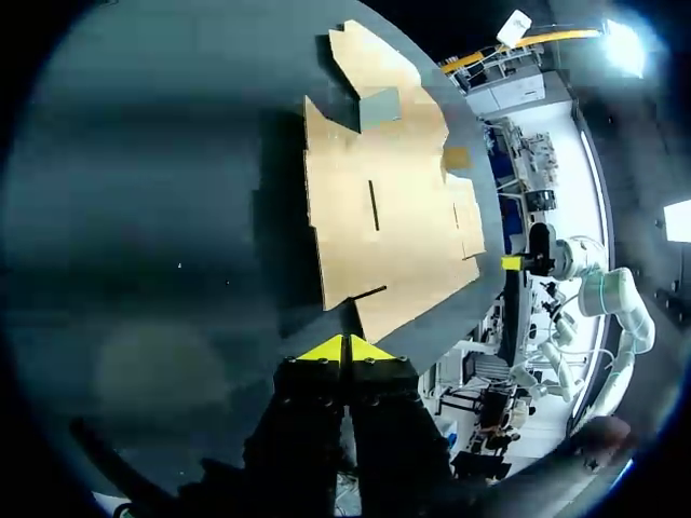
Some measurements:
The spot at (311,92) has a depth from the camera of 6.1 in.
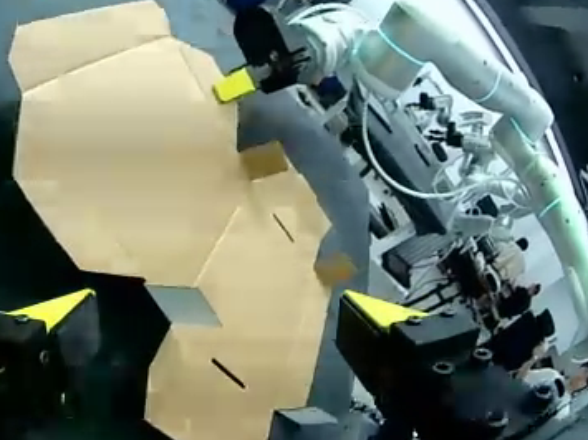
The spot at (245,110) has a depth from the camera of 22.3 in.
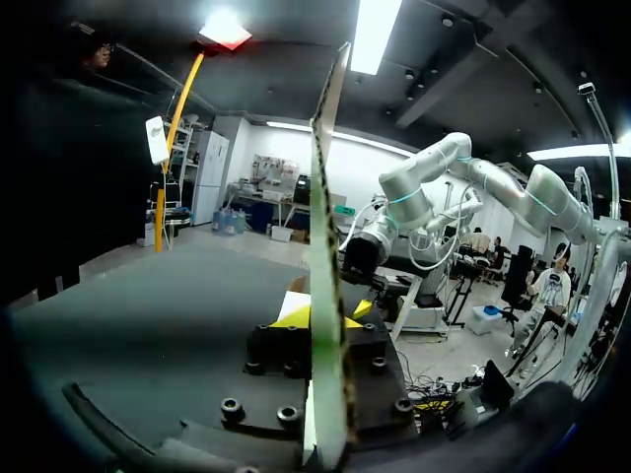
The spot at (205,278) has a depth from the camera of 18.6 in.
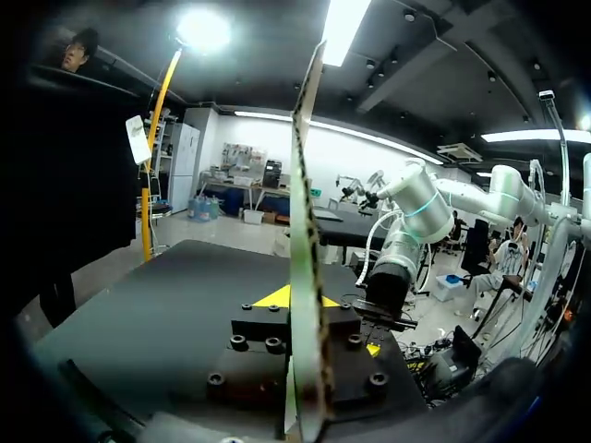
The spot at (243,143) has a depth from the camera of 184.3 in.
